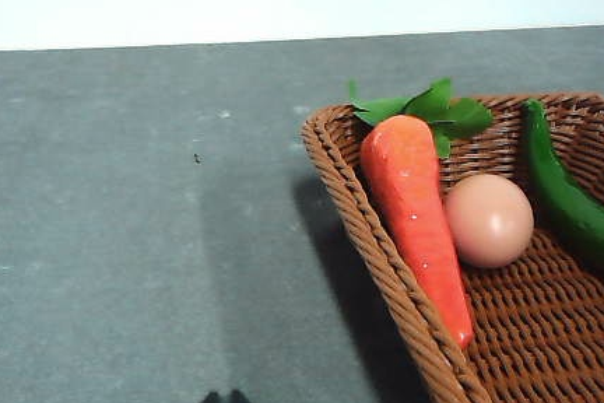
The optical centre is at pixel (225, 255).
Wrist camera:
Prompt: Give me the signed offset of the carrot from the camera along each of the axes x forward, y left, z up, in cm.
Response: (33.2, -9.1, 4.8)

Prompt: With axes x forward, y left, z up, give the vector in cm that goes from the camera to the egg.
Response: (32.0, -13.1, 2.3)

